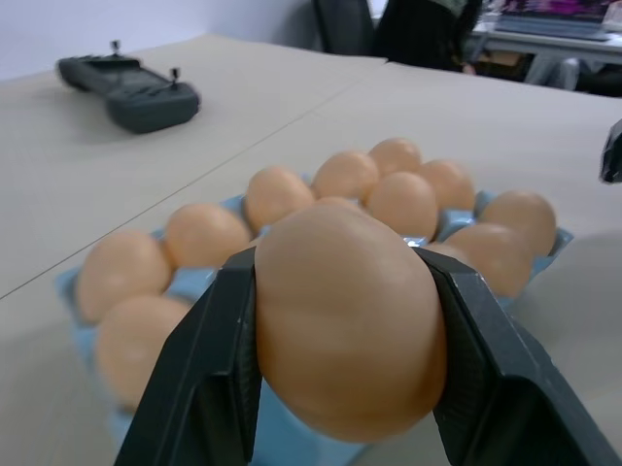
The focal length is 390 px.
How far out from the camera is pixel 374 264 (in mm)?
73

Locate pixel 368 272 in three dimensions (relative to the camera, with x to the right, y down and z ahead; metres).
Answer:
(0.011, 0.007, 0.072)

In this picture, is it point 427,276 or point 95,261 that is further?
point 95,261

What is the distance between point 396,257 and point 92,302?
127 millimetres

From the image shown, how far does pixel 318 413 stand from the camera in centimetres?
7.0

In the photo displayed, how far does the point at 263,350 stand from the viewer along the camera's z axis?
0.07 m

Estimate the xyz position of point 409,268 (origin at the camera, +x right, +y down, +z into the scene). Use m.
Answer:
(0.020, 0.007, 0.076)

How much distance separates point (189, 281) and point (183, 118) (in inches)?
11.41

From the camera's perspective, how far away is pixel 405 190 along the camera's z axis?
8.02 inches

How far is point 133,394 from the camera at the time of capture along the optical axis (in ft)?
0.40

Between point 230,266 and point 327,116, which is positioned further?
point 327,116

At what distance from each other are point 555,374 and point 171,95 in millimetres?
406

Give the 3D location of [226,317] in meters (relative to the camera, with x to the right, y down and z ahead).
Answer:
(-0.014, 0.015, 0.068)

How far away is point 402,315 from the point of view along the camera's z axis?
6.9 centimetres

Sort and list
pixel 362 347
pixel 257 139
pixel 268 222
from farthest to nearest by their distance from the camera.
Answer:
pixel 257 139, pixel 268 222, pixel 362 347

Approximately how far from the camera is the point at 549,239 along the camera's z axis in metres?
0.20

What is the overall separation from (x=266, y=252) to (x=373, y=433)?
0.04 m

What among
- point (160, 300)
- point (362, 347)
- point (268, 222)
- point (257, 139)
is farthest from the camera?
point (257, 139)

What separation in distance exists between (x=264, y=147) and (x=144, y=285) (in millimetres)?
235

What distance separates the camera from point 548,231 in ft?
0.65

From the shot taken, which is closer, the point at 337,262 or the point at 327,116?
the point at 337,262

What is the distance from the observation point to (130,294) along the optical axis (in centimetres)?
15.3

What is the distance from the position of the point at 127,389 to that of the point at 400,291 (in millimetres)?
100
